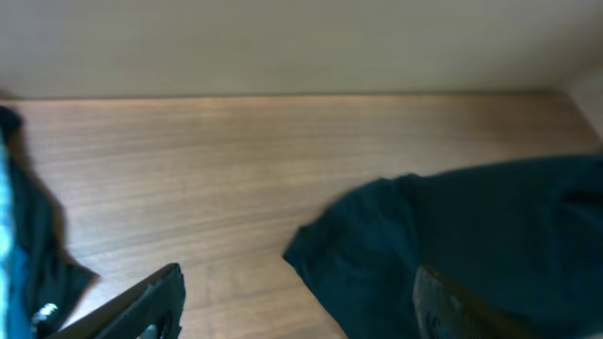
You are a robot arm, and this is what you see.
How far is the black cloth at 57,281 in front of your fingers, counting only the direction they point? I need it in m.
About 0.179 m, forward only.

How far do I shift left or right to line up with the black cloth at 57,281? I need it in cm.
Looks like 27.4 cm to the left.

